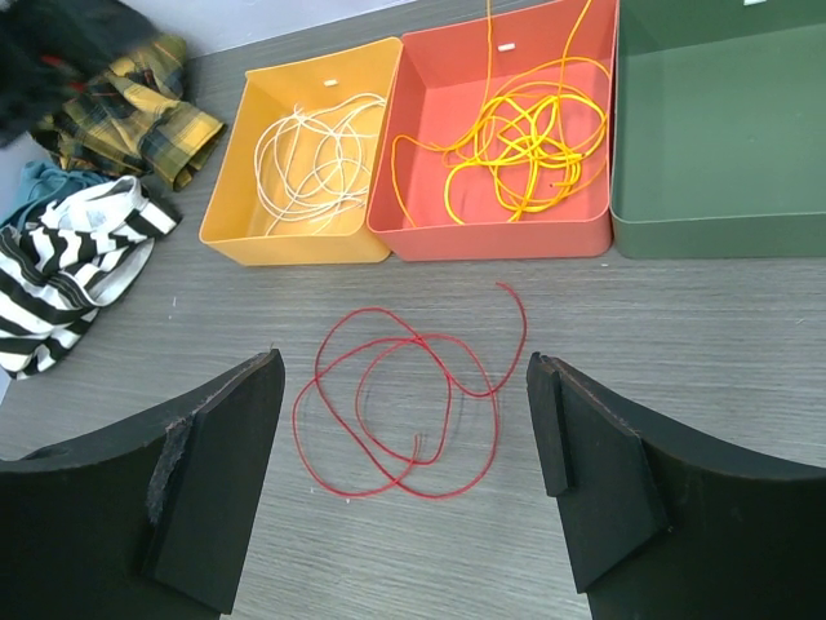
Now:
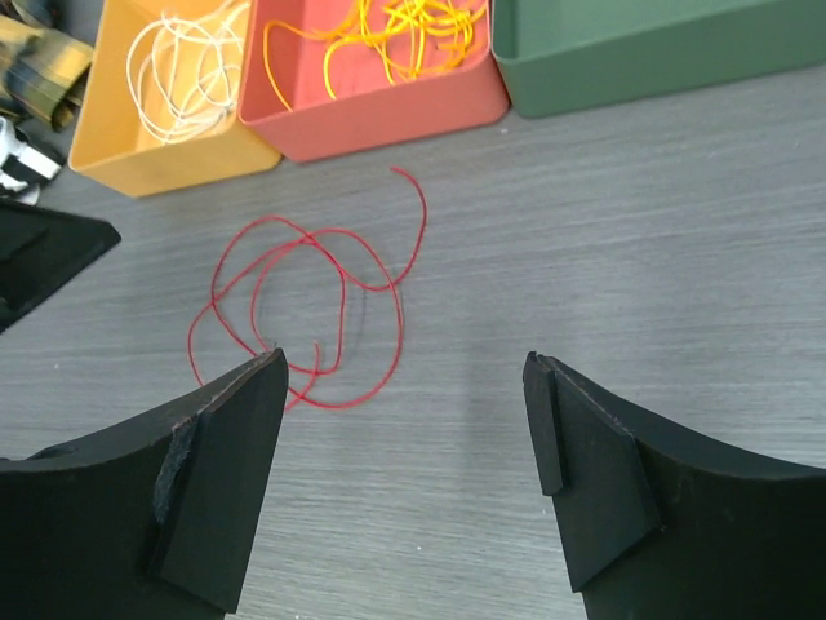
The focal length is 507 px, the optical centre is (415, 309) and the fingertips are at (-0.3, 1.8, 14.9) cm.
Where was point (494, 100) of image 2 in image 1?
[601, 241]
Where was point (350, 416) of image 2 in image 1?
[442, 507]
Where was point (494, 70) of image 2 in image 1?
[608, 223]
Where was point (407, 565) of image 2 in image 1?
out of view
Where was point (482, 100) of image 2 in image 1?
[590, 240]
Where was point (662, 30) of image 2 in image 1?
[768, 219]
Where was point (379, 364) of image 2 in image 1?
[473, 463]
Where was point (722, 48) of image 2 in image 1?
[819, 236]
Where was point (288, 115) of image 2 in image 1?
[412, 230]
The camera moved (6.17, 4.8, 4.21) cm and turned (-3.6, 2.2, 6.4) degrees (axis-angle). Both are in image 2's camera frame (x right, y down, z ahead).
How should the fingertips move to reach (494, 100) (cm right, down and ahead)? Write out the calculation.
In image 1: (601, 241)
Lens distortion: small
Corrected for the turn = (601, 241) rotated by (3.6, -2.2, -6.4) degrees = (571, 190)
Shift in y = 190 - 100 = 90 px
Pixels from centre = 190 - 309 = -119 px
Depth = (focal length · move down - pixels from centre · move ahead) / shift = (507 · 4.8 - (-119) · 4.21) / 90 = (2433.6 - (-500.99)) / 90 = 2934.59 / 90 = 32.6 cm
Right of the camera = (x - centre x) · depth / focal length = (494 - 415) · 32.6 / 507 = 5.1 cm
Down from the camera = (y - centre y) · depth / focal length = (100 - 309) · 32.6 / 507 = -13.4 cm
Offset = (right, down, depth) - fingertips = (5.1, -13.4, 32.6) - (-0.3, 1.8, 14.9) = (5.4, -15.2, 17.7) cm
Between the fingers? no
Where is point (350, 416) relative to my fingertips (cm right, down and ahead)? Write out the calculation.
In image 1: (442, 507)
Lens distortion: small
Corrected for the turn = (442, 507) rotated by (3.6, -2.2, -6.4) degrees = (442, 468)
Shift in x = 442 - 350 = 92 px
Pixels from centre = 442 - 415 = 27 px
Depth = (focal length · move right - pixels from centre · move ahead) / shift = (507 · 6.17 - 27 · 4.21) / 92 = (3128.19 - 113.67) / 92 = 3014.52 / 92 = 32.8 cm
Right of the camera = (x - centre x) · depth / focal length = (350 - 415) · 32.8 / 507 = -4.2 cm
Down from the camera = (y - centre y) · depth / focal length = (416 - 309) · 32.8 / 507 = 6.9 cm
Offset = (right, down, depth) - fingertips = (-4.2, 6.9, 32.8) - (-0.3, 1.8, 14.9) = (-3.9, 5.1, 17.9) cm
Between the fingers? no
